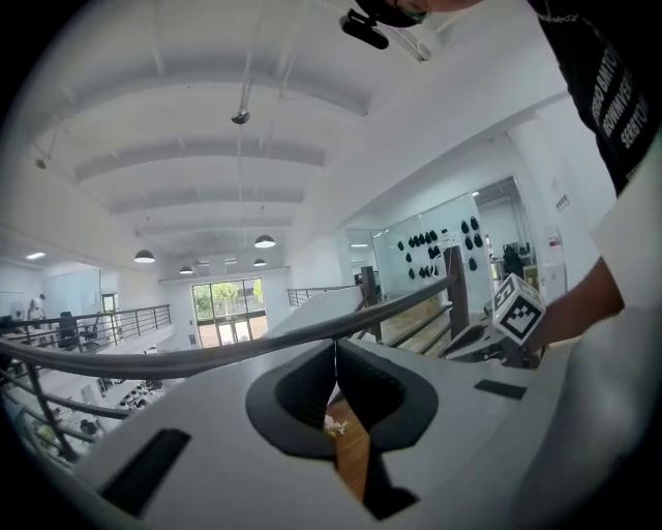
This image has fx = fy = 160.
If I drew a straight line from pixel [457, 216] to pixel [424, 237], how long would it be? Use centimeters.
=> 86.3 cm or so.
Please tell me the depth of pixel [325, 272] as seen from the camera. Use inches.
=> 157.5 in from the camera.
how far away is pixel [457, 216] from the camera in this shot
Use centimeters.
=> The camera is 255.9 cm from pixel [457, 216].
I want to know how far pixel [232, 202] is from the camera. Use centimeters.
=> 350.0 cm or so.
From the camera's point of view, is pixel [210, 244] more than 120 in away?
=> yes
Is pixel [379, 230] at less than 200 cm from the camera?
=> no
